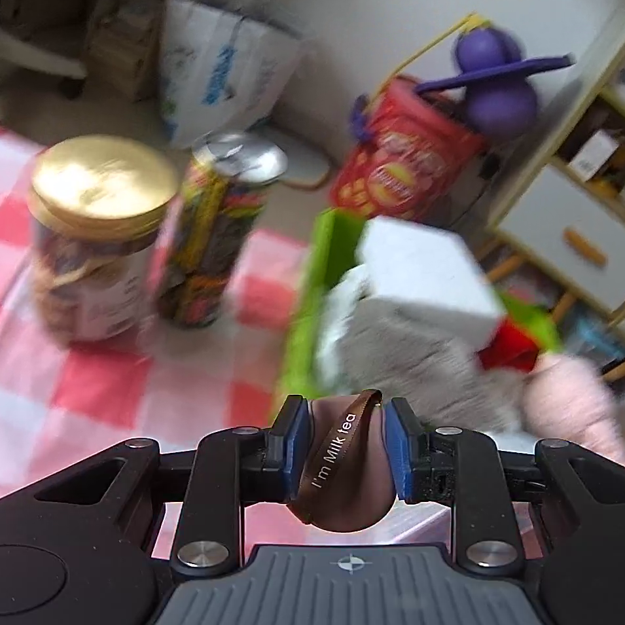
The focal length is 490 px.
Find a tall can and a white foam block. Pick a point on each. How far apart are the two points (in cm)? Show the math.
Tall can: pixel (233, 169), depth ≈ 26.1 cm
White foam block: pixel (422, 269), depth ≈ 29.7 cm
Gap across the image ≈ 12.2 cm
Depth gap = 29.7 - 26.1 = 3.6 cm
Total distance = √(gap across the image² + depth gap²) = √(12.2² + 3.6²) = 12.7 cm
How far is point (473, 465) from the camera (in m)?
0.087
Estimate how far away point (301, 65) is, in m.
1.090
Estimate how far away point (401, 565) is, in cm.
5.8
